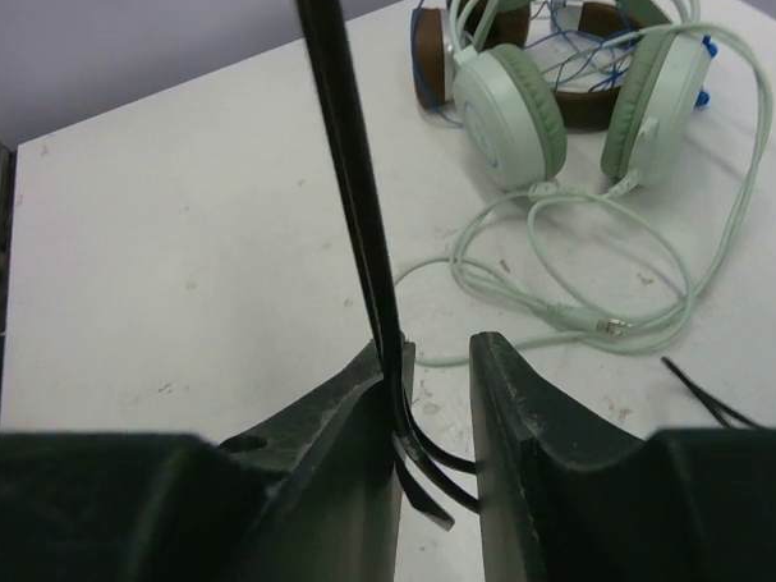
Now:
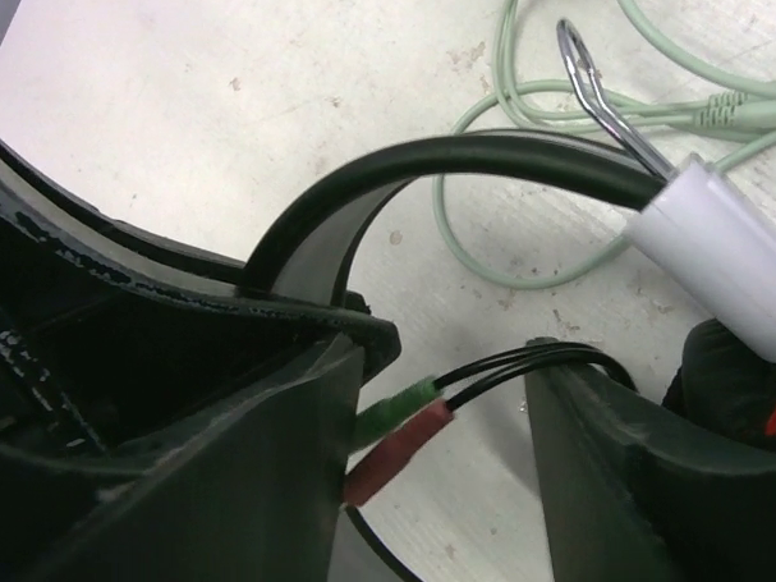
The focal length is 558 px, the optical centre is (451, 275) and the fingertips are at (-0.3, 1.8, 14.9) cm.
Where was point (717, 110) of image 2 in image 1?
[557, 308]
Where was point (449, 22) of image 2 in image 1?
[443, 212]
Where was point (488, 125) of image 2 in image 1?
[437, 269]
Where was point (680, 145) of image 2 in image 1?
[532, 322]
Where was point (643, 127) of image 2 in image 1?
[517, 304]
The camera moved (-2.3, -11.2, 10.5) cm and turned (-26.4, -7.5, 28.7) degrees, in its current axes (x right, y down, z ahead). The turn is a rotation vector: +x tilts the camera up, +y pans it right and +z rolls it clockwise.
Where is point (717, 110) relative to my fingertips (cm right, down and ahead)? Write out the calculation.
Match in image 1: (557, 308)
Lens distortion: small
With the camera's turn undone = (557, 308) rotated by (26.4, 7.5, -28.7) degrees = (582, -41)
Parallax in y = -41 - 110 = -151 px
Pixels from centre = -41 - 275 = -316 px
Depth = (focal length * move down - pixels from centre * move ahead) / parallax = (558 * (-11.2) - (-316) * 10.5) / (-151) = (-6249.6 - (-3318)) / (-151) = -2931.6 / (-151) = 19.4 cm
Right of the camera ≈ 9.4 cm
Down from the camera ≈ -5.8 cm
From the fingertips = (right, down, depth) - fingertips = (9.4, -5.8, 19.4) - (-0.3, 1.8, 14.9) = (9.7, -7.6, 4.5) cm
Between the fingers? no
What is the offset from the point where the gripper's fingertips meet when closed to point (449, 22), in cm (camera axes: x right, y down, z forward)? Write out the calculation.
Match in image 1: (443, 212)
Lens distortion: small
With the camera's turn undone = (443, 212) rotated by (26.4, 7.5, -28.7) degrees = (413, -79)
Parallax in y = -79 - 22 = -101 px
Pixels from centre = -79 - 275 = -354 px
Depth = (focal length * move down - pixels from centre * move ahead) / parallax = (558 * (-11.2) - (-354) * 10.5) / (-101) = (-6249.6 - (-3717)) / (-101) = -2532.6 / (-101) = 25.1 cm
Right of the camera = (x - centre x) * depth / focal length = (449 - 451) * 25.1 / 558 = -0.1 cm
Down from the camera = (y - centre y) * depth / focal length = (22 - 275) * 25.1 / 558 = -11.4 cm
From the fingertips = (right, down, depth) - fingertips = (-0.1, -11.4, 25.1) - (-0.3, 1.8, 14.9) = (0.2, -13.2, 10.2) cm
Between the fingers? no
